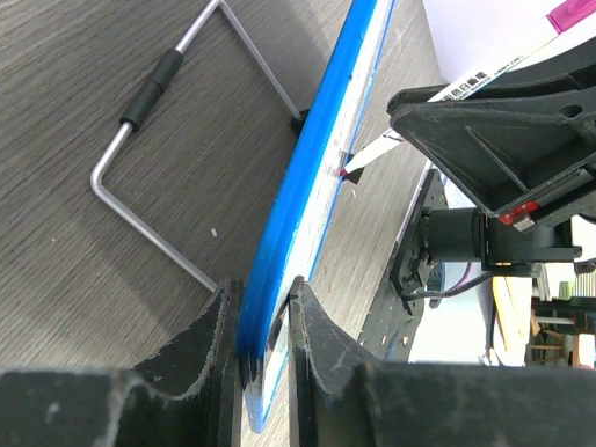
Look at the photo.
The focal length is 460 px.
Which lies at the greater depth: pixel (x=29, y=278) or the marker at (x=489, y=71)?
The marker at (x=489, y=71)
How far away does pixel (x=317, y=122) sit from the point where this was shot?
101 mm
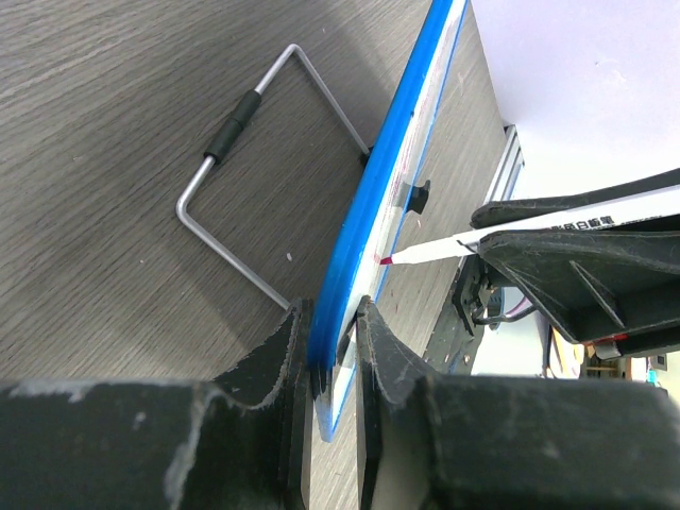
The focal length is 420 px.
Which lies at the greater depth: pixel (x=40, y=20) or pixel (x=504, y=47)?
Pixel (x=504, y=47)
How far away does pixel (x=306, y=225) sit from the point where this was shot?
281 mm
